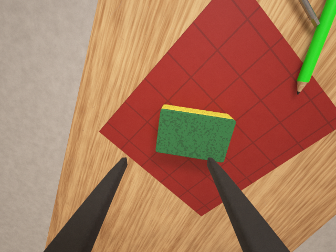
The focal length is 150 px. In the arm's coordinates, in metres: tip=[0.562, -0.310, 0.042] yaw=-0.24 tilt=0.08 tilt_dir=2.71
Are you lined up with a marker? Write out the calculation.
Marker: at (316, 44)
Spot straight below the gripper: (173, 121)
Gap right in the picture ≈ 0.177 m
Gap up in the picture ≈ 0.098 m
Picture right, in the arm's axes = (cos(yaw), sin(yaw)) = (cos(-0.24), sin(-0.24)) = (0.971, -0.238)
Picture up, in the arm's axes = (-sin(yaw), cos(yaw)) = (0.238, 0.971)
Move = gap right × picture right + gap up × picture up = 0.177 × (0.971, -0.238) + 0.098 × (0.238, 0.971) = (0.195, 0.053) m
Goal = tip + move = (0.562, -0.310) + (0.195, 0.053) = (0.757, -0.257) m
Length of the move = √(0.195² + 0.053²) = 0.202 m
Lined up (within 0.02 m)? 0.202 ≥ 0.02, so no
